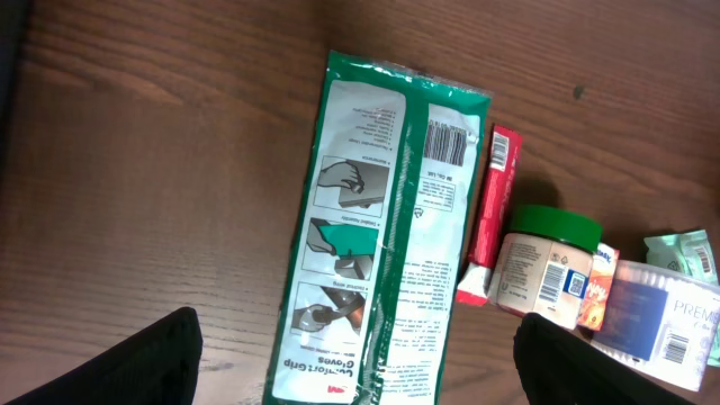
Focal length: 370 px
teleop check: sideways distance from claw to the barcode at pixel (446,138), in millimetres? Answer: For the barcode at pixel (446,138): 67 mm to the right.
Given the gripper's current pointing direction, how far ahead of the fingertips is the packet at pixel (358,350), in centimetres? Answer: The packet at pixel (358,350) is 12.3 cm ahead.
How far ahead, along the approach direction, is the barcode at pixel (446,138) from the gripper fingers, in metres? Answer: Around 0.216 m forward.
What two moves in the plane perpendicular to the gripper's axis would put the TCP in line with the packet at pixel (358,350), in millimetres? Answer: The alignment correction needed for the packet at pixel (358,350) in the gripper's own frame is 3 mm to the left and 144 mm down.
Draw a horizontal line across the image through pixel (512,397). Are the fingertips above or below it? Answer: The fingertips appear above pixel (512,397) in the image.
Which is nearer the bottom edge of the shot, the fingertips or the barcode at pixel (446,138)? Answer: The fingertips are nearer the bottom of the shot than the barcode at pixel (446,138).
